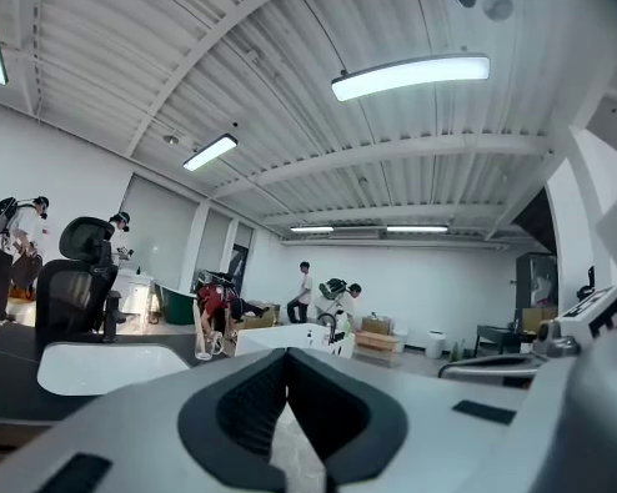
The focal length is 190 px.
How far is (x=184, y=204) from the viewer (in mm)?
3571

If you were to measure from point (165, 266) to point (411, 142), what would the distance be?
4596mm

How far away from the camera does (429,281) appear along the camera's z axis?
161.76 inches

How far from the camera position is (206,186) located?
3.758 metres

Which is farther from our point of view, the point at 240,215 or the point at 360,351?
the point at 240,215

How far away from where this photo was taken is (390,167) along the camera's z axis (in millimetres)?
2600

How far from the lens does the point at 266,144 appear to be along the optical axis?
7.989 feet

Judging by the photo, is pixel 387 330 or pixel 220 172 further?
pixel 387 330

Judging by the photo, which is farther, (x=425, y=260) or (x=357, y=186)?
(x=425, y=260)

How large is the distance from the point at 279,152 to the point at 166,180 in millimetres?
2465

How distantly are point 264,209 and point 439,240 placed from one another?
440.3cm

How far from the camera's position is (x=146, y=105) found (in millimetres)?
1585

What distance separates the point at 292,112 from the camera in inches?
73.46

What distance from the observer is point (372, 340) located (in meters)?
3.420

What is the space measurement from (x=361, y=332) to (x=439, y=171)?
3171 millimetres

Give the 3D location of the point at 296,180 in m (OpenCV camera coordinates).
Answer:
(-0.200, -1.191, 3.295)

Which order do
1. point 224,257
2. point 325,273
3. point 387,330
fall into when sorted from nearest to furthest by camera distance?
point 387,330 → point 224,257 → point 325,273

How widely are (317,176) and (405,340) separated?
12.781 feet

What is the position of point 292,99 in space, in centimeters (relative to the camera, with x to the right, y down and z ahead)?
(-13.0, -155.7, 171.7)

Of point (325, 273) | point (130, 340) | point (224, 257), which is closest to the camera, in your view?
point (130, 340)

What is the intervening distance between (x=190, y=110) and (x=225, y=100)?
20.70 inches

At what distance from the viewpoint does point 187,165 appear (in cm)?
242.4

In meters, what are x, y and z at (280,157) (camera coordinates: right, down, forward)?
(-0.407, -1.357, 2.717)
